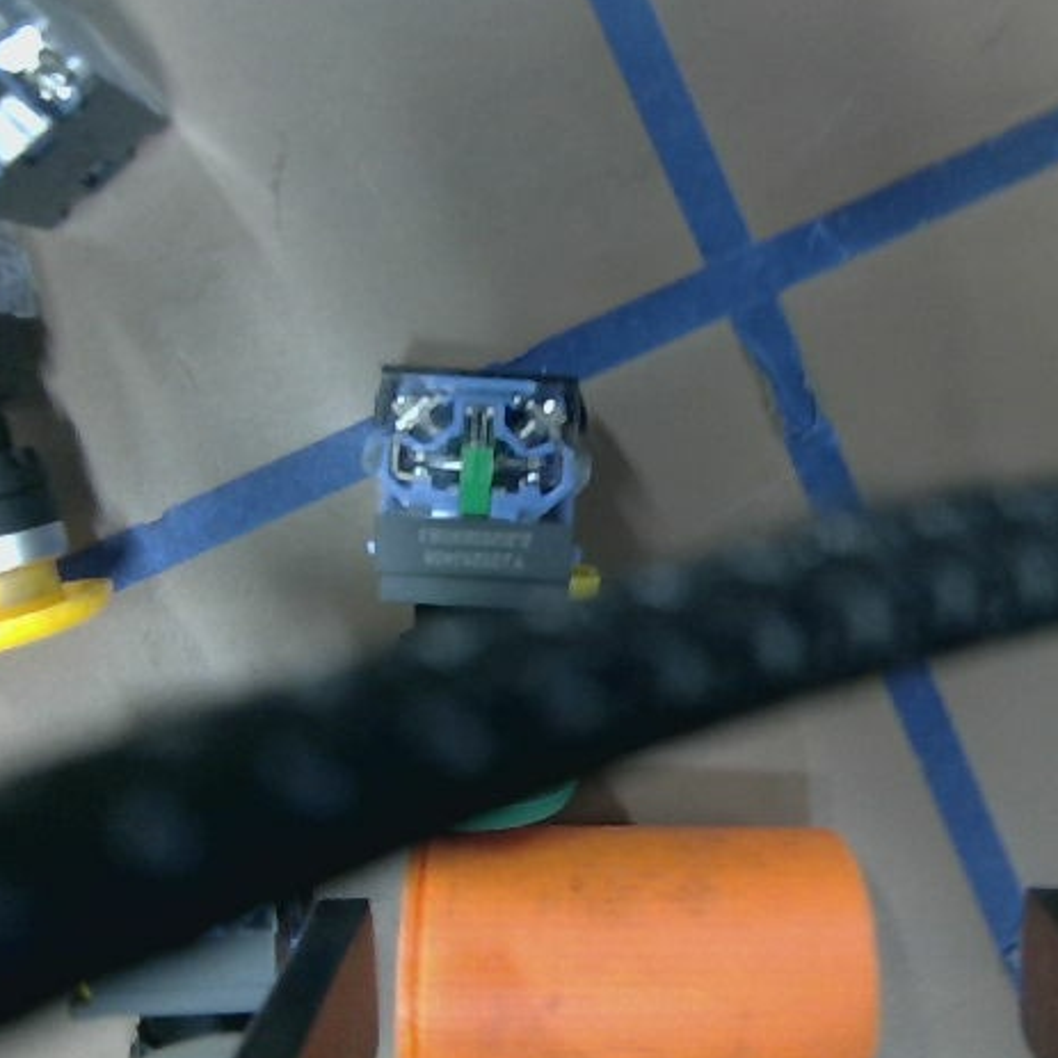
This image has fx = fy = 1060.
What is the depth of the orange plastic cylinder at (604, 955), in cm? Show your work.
Physical span ≈ 8.3 cm
Edges: (401, 955), (876, 955)
Span in pixels = 876 - 401 = 475 px
Distance from the camera = focal length * physical span / span in pixels = 1060 * 8.3 / 475 = 18.5 cm
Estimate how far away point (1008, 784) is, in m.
0.223
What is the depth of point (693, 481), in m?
0.208
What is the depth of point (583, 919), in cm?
18.7
